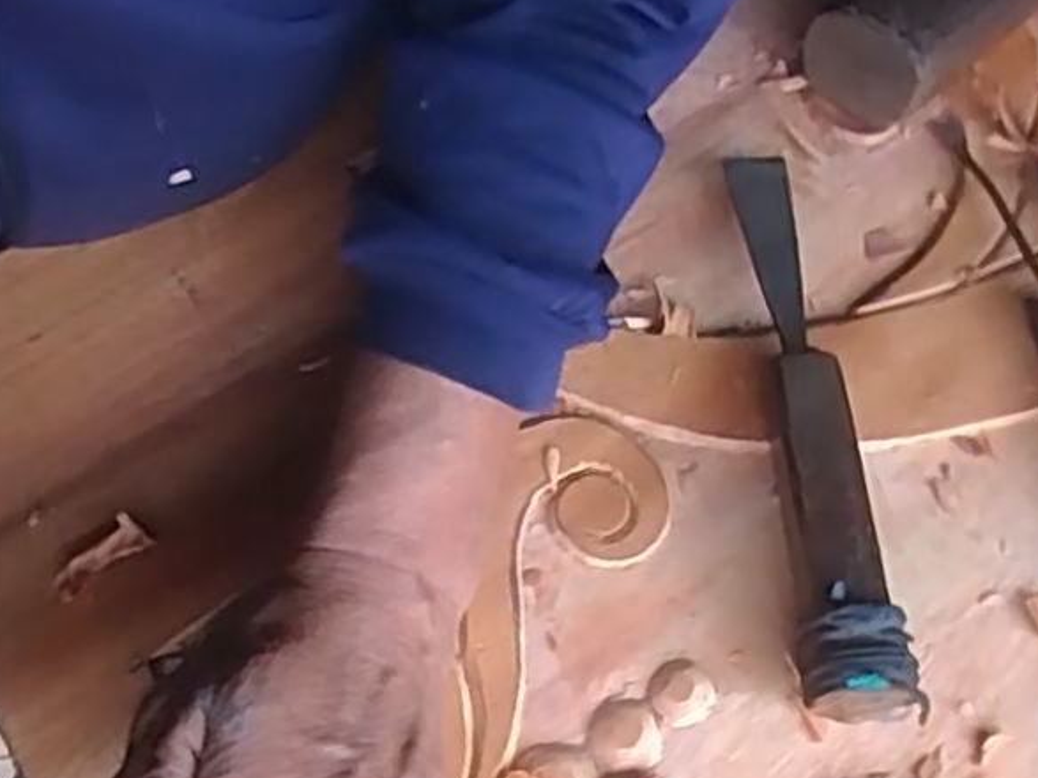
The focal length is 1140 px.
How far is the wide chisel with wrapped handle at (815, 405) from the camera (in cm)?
40.0
